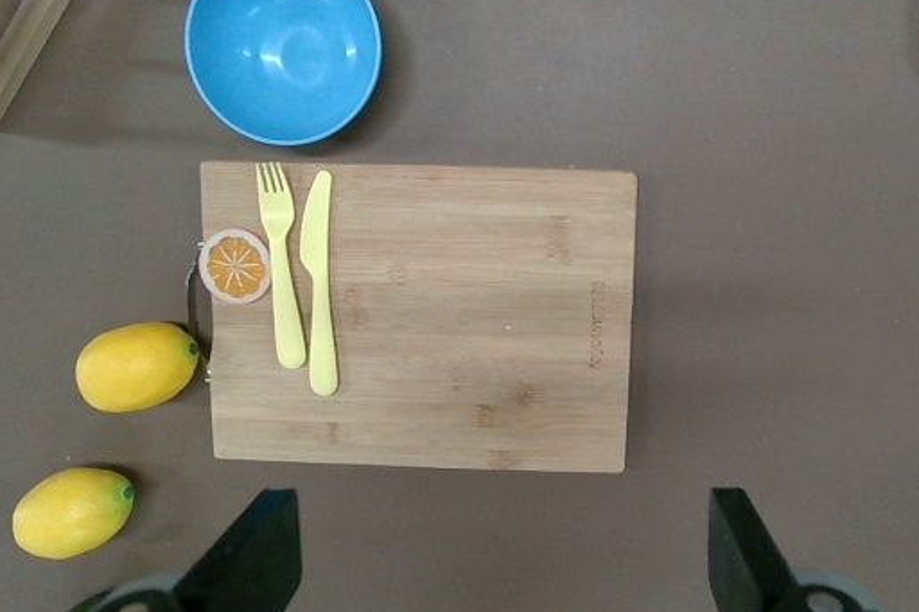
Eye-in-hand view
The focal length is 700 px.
Tell me how wide the orange at (234, 255) is. In millimeters, please.
52 mm.
Give me the depth of the cutting board at (481, 279). In millimeters, please.
529 mm.
